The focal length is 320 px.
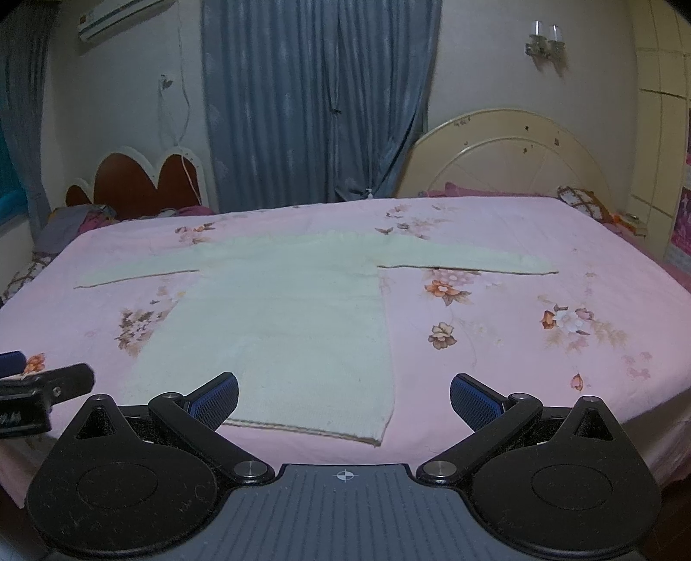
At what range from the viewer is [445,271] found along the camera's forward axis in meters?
0.58

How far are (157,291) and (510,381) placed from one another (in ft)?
2.06

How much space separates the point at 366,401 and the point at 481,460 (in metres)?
0.29

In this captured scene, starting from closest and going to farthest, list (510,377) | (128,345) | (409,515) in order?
(409,515), (510,377), (128,345)

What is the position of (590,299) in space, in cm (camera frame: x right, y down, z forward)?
(44.1, 0.0, 45.7)

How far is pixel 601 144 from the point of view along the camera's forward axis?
163.5cm

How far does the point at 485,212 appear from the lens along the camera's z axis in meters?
0.84

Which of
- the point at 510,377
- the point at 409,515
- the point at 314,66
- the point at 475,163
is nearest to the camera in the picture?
the point at 409,515

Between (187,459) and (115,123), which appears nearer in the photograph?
(187,459)

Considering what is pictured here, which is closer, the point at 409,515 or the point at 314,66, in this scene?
the point at 409,515

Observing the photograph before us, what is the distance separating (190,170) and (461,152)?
5.758 ft

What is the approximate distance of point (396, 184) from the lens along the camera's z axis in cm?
190.2

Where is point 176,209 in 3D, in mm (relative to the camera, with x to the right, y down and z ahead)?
(-1159, -617, 1926)

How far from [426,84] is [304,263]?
1652mm

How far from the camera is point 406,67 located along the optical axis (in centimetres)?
151.7

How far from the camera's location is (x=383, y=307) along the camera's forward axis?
1.620ft

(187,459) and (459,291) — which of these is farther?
(459,291)

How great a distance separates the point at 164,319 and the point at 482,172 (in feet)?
6.57

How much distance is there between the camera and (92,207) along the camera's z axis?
169.1 centimetres

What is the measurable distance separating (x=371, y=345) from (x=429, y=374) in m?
0.09

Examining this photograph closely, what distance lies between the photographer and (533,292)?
49.6 centimetres

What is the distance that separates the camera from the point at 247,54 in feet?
4.71

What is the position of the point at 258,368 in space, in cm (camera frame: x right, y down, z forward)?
(-11.0, 8.8, 39.0)
